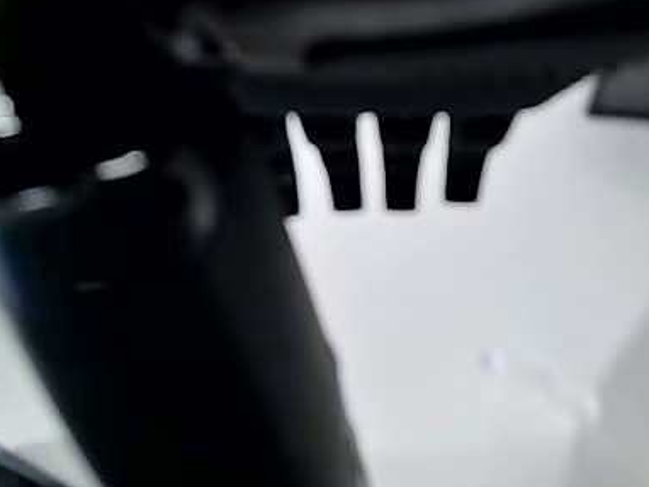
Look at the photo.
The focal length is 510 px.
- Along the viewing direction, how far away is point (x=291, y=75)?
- Roughly 0.063 meters.
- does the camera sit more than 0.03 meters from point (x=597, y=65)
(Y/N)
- Y.
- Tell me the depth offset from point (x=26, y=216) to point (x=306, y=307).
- Roughly 0.021 meters.
